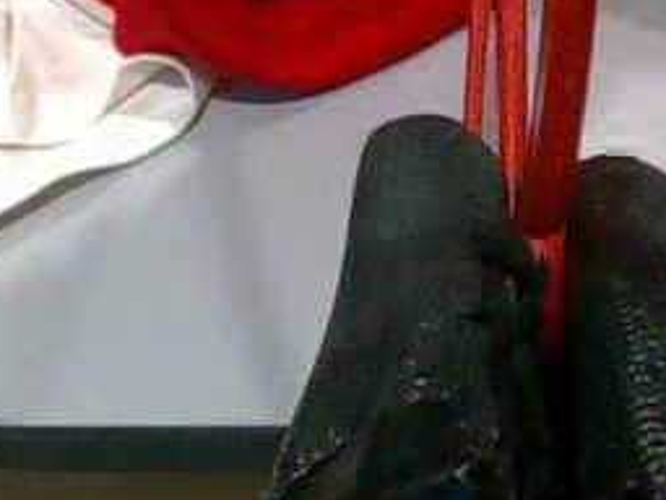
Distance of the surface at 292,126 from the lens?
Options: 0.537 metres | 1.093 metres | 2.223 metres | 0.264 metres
0.264 metres
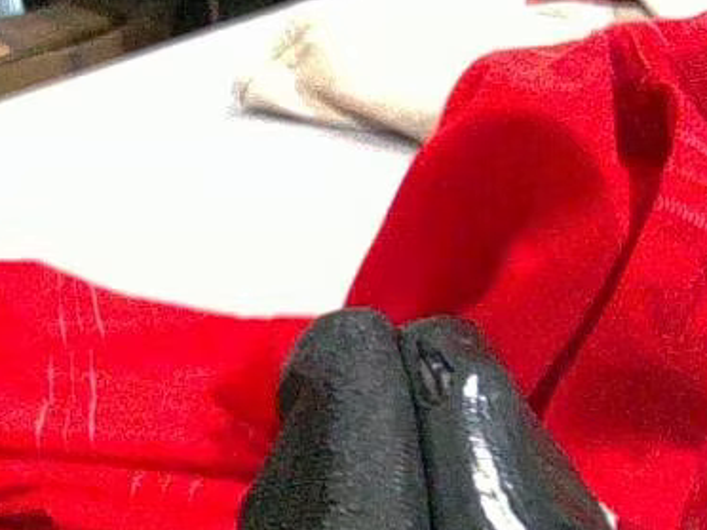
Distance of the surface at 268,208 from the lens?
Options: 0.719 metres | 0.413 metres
0.413 metres
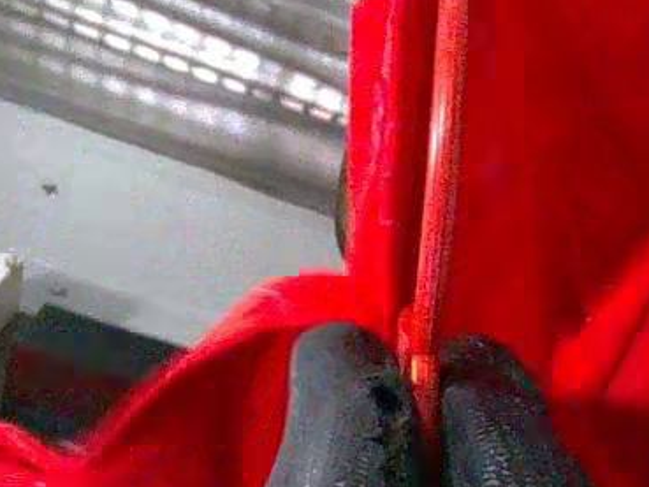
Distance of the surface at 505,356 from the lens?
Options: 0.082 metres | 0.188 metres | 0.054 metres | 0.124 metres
0.082 metres
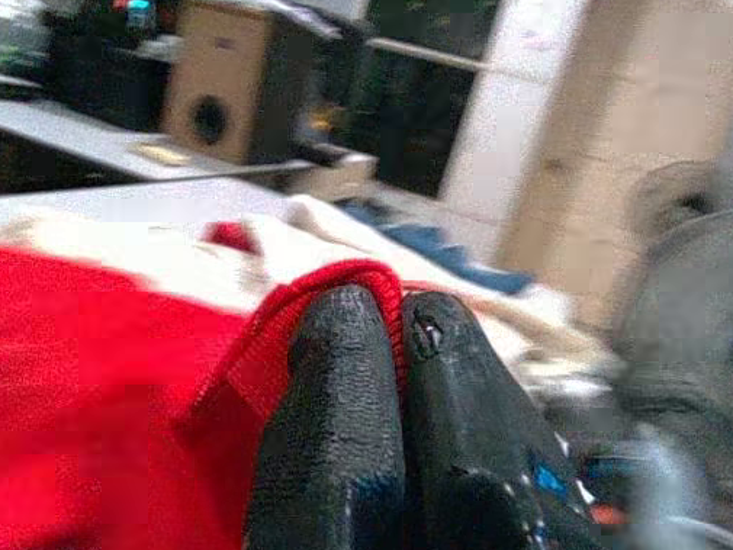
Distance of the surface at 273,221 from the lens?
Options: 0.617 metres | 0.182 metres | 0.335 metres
0.617 metres
